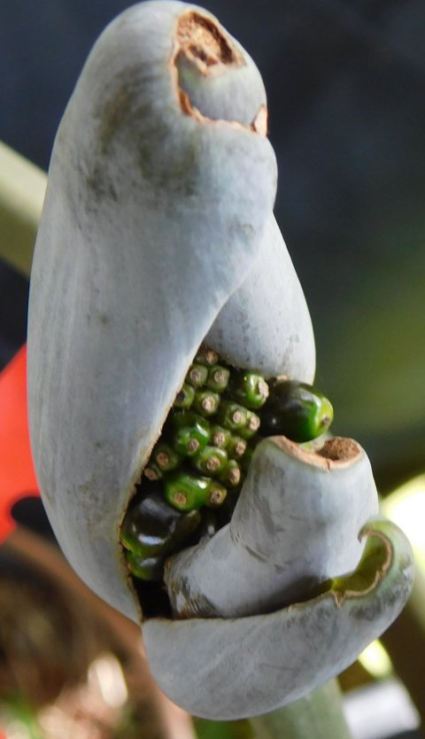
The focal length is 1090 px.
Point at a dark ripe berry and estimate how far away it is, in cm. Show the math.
Position in the image: (155, 525)
Edges: (120, 532), (199, 516)
Span in pixels = √((199 − 120)² + (532 − 516)²) = 81 px
Real span ≈ 1.1 cm
Distance = focal length × real span / span in pixels = 1090 × 1.1 / 81 = 14.8 cm
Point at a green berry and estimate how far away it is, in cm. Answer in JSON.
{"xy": [186, 490], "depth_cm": 14.2}
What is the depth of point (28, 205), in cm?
17.0
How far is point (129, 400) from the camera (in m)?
0.13
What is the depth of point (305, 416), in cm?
14.5
